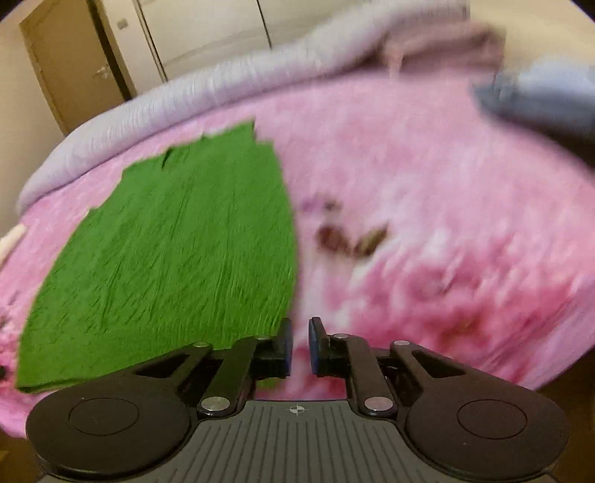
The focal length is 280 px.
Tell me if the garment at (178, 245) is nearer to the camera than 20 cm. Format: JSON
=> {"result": false}
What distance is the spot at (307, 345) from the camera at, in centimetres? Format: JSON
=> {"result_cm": 19.2}
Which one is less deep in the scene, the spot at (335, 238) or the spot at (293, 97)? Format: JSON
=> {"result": "spot at (335, 238)"}
